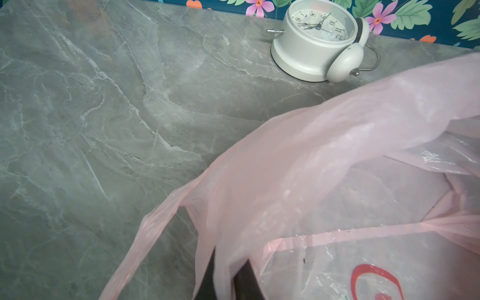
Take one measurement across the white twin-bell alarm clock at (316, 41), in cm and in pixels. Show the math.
Physical span: about 13.2 cm
Opposite edges: (273, 41), (366, 41)
Span in the image = 366 - 273 = 93 px
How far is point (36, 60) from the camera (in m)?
0.234
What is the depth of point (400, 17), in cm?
33.7
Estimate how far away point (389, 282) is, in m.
0.156
